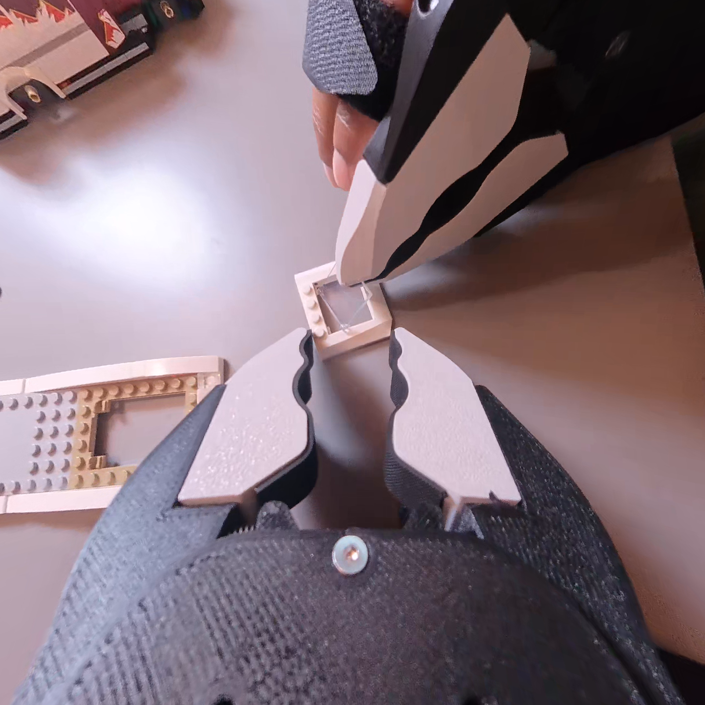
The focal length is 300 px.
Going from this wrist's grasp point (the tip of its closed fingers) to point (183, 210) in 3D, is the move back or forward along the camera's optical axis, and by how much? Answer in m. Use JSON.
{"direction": "forward", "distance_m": 0.031}

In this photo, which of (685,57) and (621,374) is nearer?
(685,57)

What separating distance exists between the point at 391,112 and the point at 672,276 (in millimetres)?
159

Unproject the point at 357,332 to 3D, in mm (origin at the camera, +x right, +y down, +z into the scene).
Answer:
(2, -10, 146)

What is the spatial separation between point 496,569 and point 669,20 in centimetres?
13.0

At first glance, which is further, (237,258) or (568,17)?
(237,258)

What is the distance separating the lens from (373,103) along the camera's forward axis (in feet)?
0.270

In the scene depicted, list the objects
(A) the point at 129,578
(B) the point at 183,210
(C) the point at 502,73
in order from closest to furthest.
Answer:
(A) the point at 129,578 → (C) the point at 502,73 → (B) the point at 183,210

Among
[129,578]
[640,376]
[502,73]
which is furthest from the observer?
[640,376]

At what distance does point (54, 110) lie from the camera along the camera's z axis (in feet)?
0.660

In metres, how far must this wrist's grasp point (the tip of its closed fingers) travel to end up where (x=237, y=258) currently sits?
0.080

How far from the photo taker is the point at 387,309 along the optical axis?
14.8cm

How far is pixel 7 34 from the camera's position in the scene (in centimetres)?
16.7

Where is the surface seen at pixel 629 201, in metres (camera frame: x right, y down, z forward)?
(0.141, -0.077, 0.151)

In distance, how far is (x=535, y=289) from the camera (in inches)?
5.75

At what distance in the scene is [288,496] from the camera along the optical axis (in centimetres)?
7.2

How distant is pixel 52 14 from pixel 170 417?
24.1 centimetres

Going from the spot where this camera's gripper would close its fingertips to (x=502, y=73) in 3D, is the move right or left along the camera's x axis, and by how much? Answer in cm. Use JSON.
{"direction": "right", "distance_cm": 3.6}

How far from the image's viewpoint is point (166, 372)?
143mm

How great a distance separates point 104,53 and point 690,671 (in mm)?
425

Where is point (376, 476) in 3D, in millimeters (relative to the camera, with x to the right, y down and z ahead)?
(11, 56, 134)

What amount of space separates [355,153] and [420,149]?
0.032m

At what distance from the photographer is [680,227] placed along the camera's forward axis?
0.145 metres

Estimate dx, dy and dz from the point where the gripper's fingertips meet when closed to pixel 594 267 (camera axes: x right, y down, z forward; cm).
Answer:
(11.9, -3.3, 0.1)

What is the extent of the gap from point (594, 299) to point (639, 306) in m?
0.019

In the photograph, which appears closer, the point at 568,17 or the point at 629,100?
the point at 568,17

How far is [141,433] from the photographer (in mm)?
148
